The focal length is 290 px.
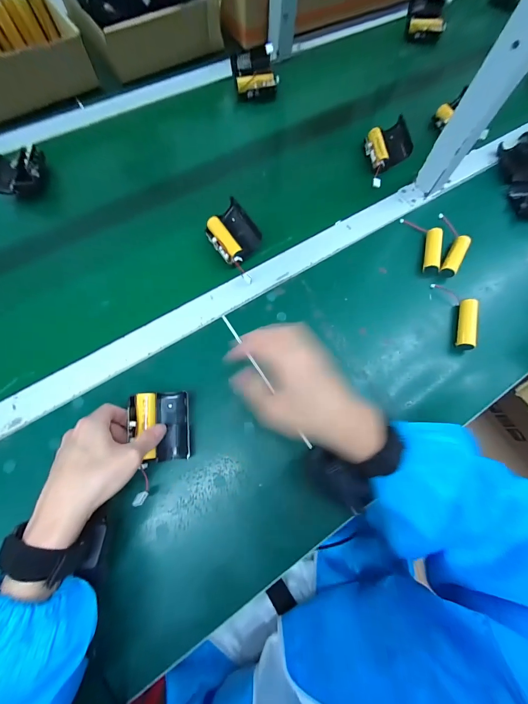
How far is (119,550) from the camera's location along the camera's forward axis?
0.993ft

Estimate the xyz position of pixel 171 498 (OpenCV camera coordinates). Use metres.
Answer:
(-0.104, 0.164, 0.324)

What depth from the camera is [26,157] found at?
43.6 cm

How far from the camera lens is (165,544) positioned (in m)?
0.314

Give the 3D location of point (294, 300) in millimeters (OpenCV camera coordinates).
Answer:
(44, -75, 417)

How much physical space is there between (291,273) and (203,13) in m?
0.549

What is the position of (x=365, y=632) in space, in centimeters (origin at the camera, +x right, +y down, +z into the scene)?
(9.1, 25.2, 25.9)

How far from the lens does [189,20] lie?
53.2 centimetres

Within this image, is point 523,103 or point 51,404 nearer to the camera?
point 51,404

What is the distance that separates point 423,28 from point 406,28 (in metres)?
0.036

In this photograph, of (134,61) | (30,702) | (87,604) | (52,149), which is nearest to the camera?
(30,702)

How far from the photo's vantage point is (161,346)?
0.385 meters

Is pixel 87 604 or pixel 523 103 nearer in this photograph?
pixel 87 604

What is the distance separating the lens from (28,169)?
431 mm

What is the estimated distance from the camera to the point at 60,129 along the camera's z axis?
0.499 m

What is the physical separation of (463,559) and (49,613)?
330 millimetres

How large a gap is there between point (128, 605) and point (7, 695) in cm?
12.6

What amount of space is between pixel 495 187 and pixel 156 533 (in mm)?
766

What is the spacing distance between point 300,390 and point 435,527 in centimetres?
15.8

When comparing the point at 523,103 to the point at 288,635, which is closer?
the point at 288,635

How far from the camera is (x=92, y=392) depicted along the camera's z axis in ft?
1.191

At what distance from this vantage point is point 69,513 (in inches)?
8.87

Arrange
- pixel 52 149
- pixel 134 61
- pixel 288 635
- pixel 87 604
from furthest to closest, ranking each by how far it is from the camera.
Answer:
pixel 134 61 → pixel 52 149 → pixel 288 635 → pixel 87 604
